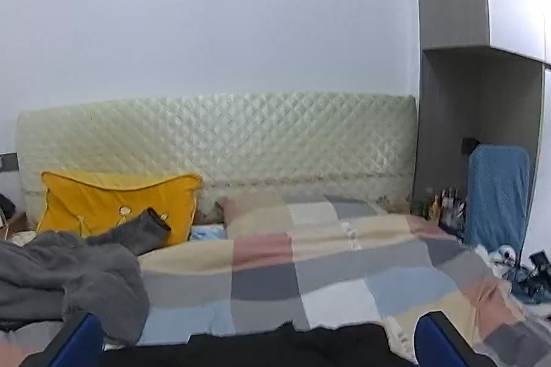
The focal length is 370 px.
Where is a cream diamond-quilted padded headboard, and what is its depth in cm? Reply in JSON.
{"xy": [212, 139], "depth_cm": 145.3}
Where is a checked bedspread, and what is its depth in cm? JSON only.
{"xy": [320, 269], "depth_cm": 103.8}
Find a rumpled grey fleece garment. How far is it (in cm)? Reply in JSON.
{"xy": [50, 284], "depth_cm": 83.9}
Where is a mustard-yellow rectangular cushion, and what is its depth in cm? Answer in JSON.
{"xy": [117, 203], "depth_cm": 131.8}
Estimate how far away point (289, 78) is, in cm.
149.9
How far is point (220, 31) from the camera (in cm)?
141.0
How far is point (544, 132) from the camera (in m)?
1.189
